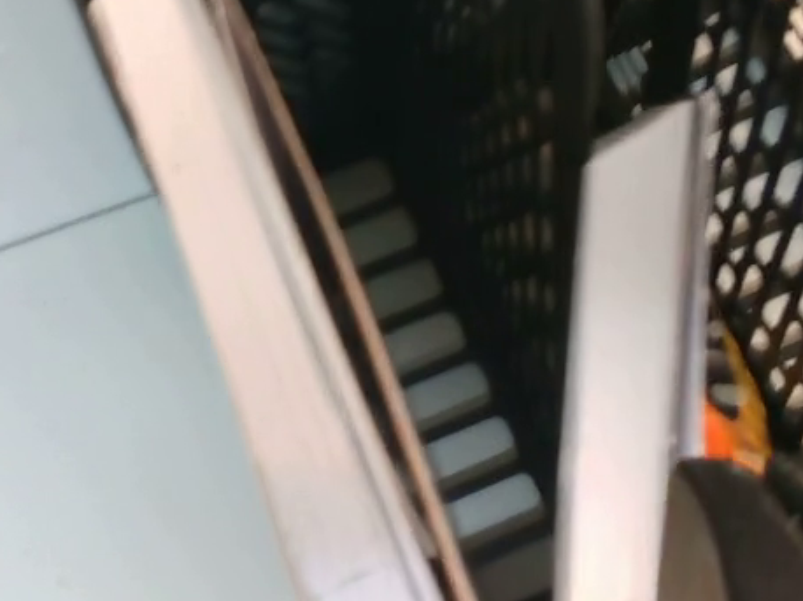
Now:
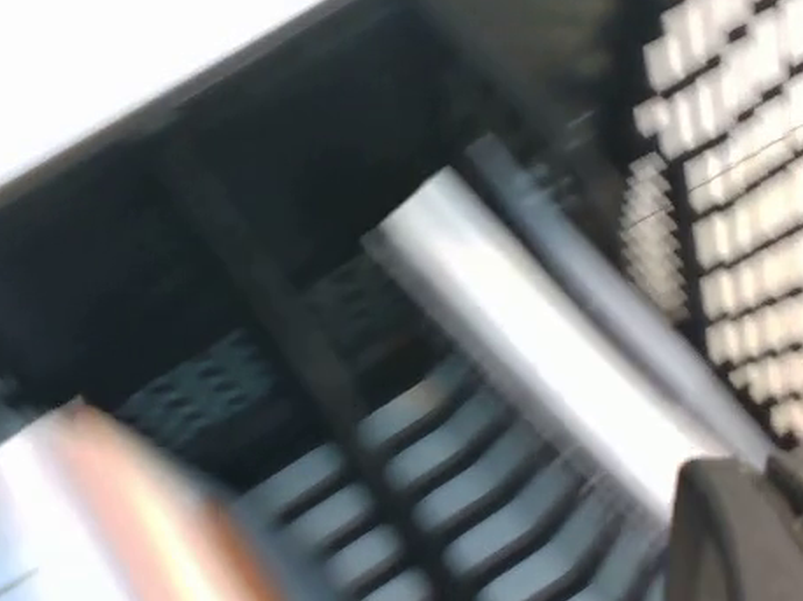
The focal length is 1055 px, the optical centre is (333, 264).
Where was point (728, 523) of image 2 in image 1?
on the gripper
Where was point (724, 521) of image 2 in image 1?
on the gripper
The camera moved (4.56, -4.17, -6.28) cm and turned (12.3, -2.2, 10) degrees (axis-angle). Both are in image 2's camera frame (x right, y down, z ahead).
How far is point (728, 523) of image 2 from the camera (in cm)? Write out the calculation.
Same point in image 1: it moves with the camera, so can't triangulate
Estimated depth ~ 9.4 cm
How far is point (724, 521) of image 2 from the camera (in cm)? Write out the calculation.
Same point in image 1: it moves with the camera, so can't triangulate
Estimated depth ~ 9.5 cm
